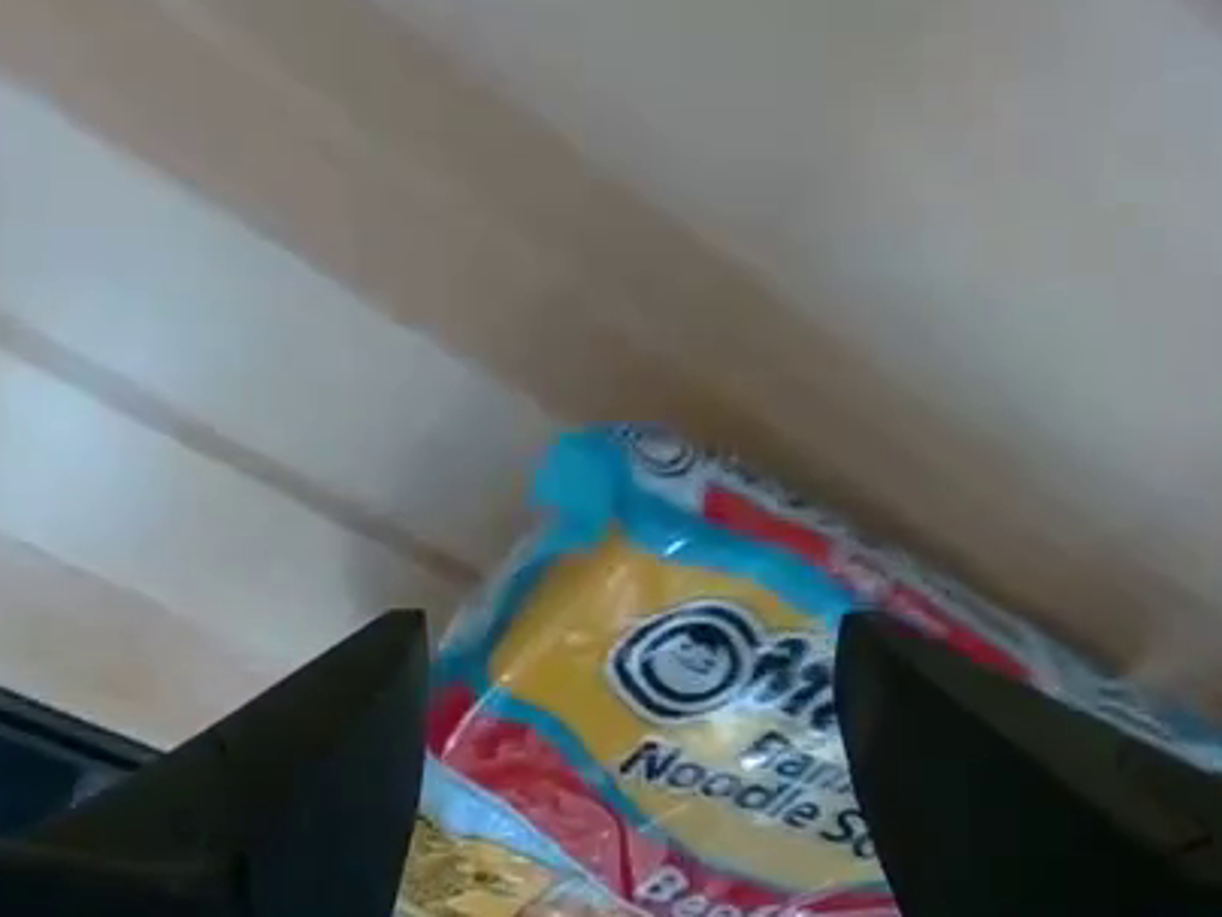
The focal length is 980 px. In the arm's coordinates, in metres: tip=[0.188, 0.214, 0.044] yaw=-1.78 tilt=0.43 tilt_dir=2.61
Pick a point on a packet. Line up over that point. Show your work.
Packet: pixel (639, 845)
Going straight down, the gripper lands at: (644, 572)
Error right in the picture ~ 0.004 m
Error up in the picture ~ -0.051 m
Picture right, in the arm's axes = (cos(yaw), sin(yaw)) = (cos(-1.78), sin(-1.78)) = (-0.208, -0.978)
Picture up, in the arm's axes = (-sin(yaw), cos(yaw)) = (0.978, -0.208)
Move = error right * picture right + error up * picture up = 0.004 * (-0.208, -0.978) + (-0.051) * (0.978, -0.208) = (-0.051, 0.007) m
New position = tip + move = (0.188, 0.214) + (-0.051, 0.007) = (0.137, 0.221) m
Length of the move = sqrt((-0.051)**2 + 0.007**2) = 0.051 m
Lined up already (within 0.02 m)? 0.051 >= 0.02, so no
